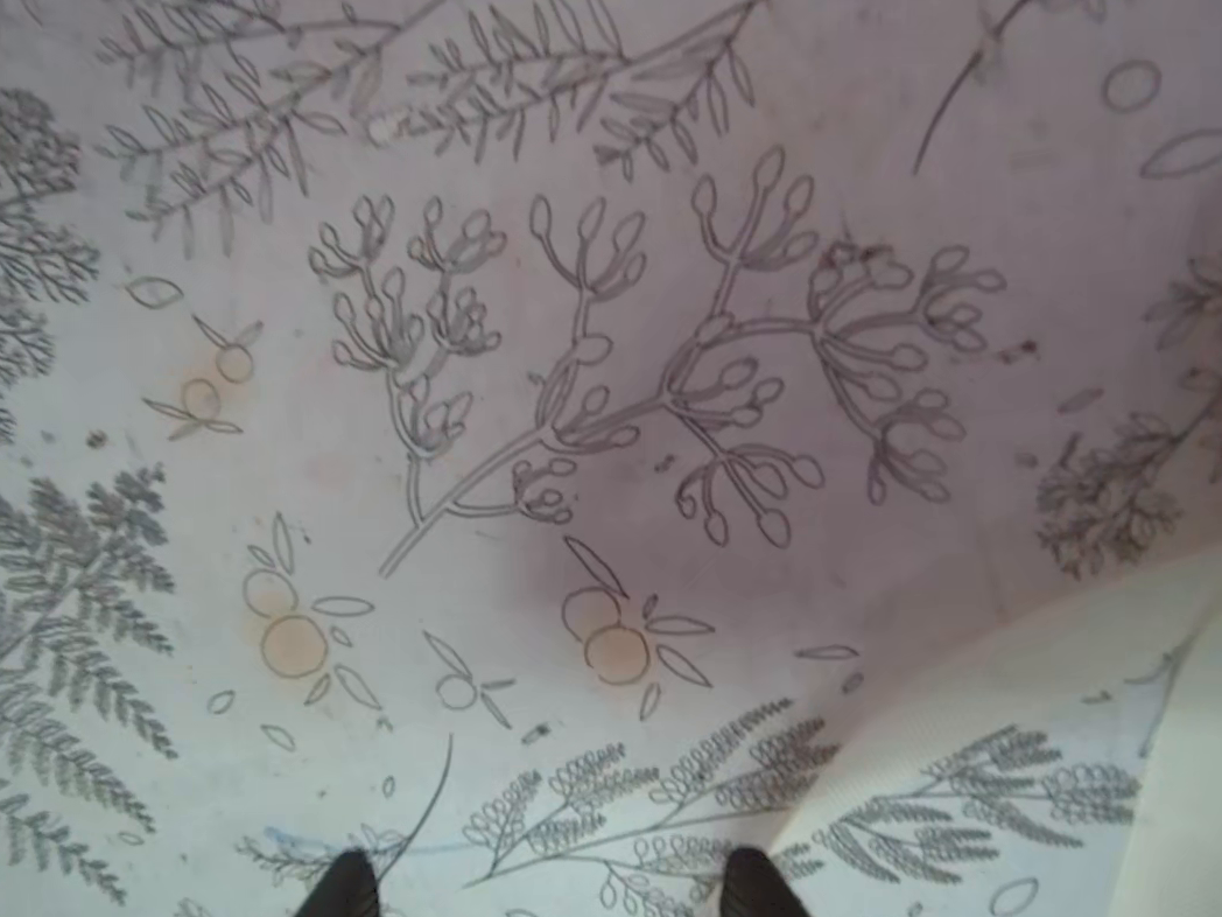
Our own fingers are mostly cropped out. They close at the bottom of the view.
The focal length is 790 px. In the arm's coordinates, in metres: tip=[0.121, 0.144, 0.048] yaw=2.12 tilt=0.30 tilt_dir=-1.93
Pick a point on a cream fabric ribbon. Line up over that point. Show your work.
Cream fabric ribbon: pixel (1202, 739)
Where the gripper would land: (590, 709)
Gap right in the picture: about 0.091 m
Gap up in the picture: about 0.005 m (measured parallel to the ground, though from here the point appears below the landing spot)
Picture right, in the arm's axes = (cos(yaw), sin(yaw)) = (cos(2.12), sin(2.12)) = (-0.522, 0.853)
Picture up, in the arm's axes = (-sin(yaw), cos(yaw)) = (-0.853, -0.522)
Move = gap right * picture right + gap up * picture up = 0.091 * (-0.522, 0.853) + 0.005 * (-0.853, -0.522) = (-0.052, 0.075) m
Target = tip + move = (0.121, 0.144) + (-0.052, 0.075) = (0.069, 0.219) m
Distance to move = sqrt((-0.052)^2 + 0.075^2) = 0.091 m
Lined up before moving (within 0.02 m)? 0.091 >= 0.02, so no
